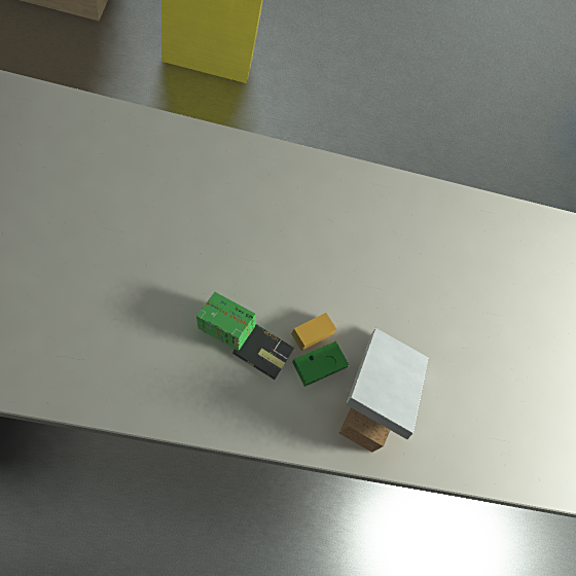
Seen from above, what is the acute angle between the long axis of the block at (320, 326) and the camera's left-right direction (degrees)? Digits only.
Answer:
31
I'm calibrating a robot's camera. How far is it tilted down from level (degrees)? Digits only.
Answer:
61
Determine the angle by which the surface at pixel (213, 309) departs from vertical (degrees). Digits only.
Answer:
81
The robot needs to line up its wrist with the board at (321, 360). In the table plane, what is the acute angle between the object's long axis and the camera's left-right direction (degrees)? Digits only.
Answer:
27
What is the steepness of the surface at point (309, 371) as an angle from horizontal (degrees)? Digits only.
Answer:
0
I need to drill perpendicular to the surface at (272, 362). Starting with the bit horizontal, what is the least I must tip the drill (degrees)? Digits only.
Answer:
90
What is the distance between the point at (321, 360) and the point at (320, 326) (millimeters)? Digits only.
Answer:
57
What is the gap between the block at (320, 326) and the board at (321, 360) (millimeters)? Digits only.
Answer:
11
